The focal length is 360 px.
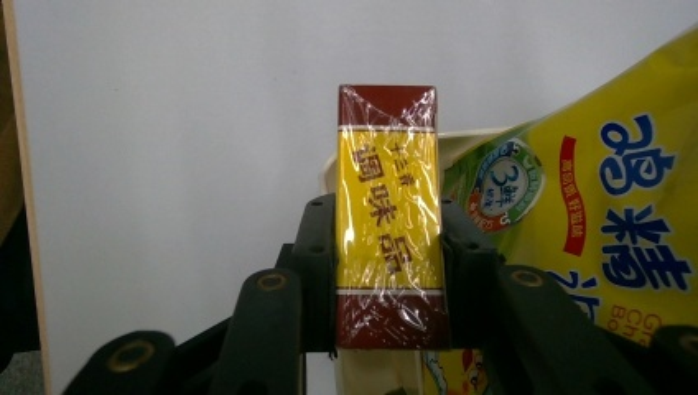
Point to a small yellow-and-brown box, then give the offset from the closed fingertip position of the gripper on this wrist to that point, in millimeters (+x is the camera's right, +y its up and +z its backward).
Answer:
[387,214], offset (1, 2, 25)

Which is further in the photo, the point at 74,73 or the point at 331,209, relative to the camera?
the point at 74,73

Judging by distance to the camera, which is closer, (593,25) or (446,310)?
(446,310)

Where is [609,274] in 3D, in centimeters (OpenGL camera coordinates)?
(6.2, -1.8, -8.5)

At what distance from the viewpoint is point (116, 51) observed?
21.0 centimetres

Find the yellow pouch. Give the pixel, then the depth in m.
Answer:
[608,223], 0.085 m

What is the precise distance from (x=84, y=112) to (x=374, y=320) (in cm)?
21.5

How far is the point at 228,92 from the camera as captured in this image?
0.219 meters

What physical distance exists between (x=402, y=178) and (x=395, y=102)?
0.020 m

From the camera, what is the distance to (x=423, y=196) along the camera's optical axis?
0.088m

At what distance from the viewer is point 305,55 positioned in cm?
22.8

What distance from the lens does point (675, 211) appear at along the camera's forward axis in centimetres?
7.0

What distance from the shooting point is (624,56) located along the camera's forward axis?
268 mm

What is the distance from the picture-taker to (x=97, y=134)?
205 millimetres

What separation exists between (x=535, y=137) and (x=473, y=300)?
6.4 cm

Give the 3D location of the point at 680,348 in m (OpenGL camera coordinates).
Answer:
(0.050, -0.023, -0.054)

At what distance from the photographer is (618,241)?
8.2 centimetres

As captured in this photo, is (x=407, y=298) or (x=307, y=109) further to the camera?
(x=307, y=109)

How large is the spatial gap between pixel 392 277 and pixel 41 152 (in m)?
0.222
